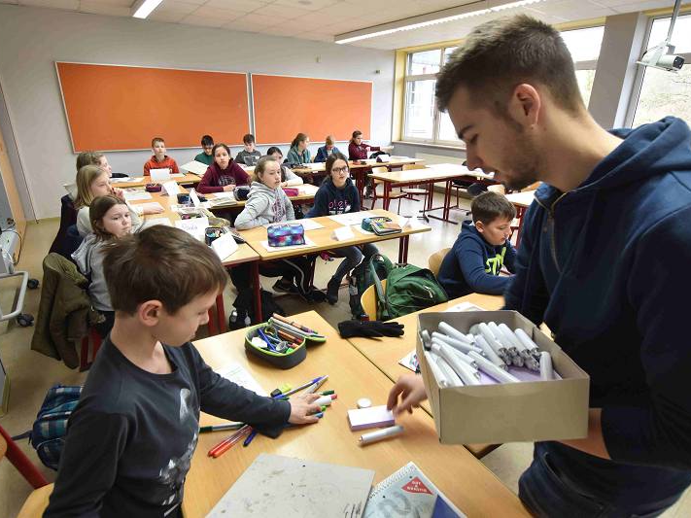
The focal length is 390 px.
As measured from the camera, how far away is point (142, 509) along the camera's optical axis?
34.8 inches

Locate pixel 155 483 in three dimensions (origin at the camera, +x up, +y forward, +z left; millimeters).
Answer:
(-503, 871, 425)

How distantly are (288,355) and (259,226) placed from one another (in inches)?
82.6

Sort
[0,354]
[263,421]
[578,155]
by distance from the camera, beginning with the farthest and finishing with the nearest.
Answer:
[0,354] > [263,421] > [578,155]

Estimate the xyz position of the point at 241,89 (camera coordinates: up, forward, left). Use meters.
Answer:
(3.15, 7.24, 1.94)

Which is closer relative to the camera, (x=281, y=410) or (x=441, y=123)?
(x=281, y=410)

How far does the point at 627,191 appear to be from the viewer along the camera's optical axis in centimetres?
64

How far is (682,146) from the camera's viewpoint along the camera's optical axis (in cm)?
63

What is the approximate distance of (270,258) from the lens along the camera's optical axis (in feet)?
8.65

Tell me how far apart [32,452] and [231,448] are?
1.64 metres

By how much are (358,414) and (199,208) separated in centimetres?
290

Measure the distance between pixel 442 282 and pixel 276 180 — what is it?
1.81 m

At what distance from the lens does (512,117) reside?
69cm

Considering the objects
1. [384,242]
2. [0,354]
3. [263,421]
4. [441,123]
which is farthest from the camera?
[441,123]

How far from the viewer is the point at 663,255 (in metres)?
0.54

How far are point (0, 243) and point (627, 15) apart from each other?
7.98 m

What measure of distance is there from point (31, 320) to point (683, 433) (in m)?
3.97

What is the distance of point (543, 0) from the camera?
4653 millimetres

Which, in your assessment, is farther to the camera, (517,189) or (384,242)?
(384,242)

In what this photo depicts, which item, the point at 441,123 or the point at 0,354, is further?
the point at 441,123

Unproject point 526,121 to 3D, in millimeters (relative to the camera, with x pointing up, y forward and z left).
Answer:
(242, 688, -319)

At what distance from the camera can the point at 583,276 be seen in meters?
0.72

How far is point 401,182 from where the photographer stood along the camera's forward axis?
570 cm
